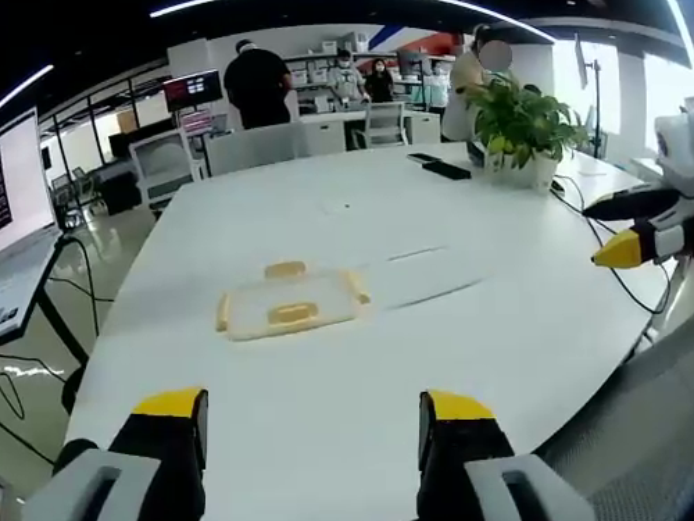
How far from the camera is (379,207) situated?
2.139ft

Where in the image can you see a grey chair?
[680, 400]

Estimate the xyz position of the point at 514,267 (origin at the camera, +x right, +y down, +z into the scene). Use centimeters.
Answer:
(27.9, 1.2, 43.1)

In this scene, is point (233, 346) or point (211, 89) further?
point (211, 89)

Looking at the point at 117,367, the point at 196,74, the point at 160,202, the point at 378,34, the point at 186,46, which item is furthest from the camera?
the point at 378,34

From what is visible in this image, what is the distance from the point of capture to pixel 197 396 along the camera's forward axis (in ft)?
0.297

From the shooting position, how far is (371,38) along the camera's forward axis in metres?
4.851

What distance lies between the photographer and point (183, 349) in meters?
0.321

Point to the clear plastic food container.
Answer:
(288, 299)

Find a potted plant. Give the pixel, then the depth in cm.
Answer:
(521, 131), 65.9 cm

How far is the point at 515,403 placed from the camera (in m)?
0.237

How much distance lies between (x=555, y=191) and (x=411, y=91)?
4.529m

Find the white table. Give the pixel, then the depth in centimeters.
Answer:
(333,442), 22.7 centimeters

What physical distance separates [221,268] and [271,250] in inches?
3.80

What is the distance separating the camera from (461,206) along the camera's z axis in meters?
0.645

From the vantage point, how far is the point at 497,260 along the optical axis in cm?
45.2

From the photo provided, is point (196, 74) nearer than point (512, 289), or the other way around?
point (512, 289)

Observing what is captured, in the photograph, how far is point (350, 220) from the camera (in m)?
0.603

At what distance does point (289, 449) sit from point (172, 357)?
19.5 centimetres

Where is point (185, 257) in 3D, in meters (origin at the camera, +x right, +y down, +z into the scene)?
(-0.318, -0.005, 0.519)

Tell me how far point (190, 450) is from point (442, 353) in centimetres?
29.0
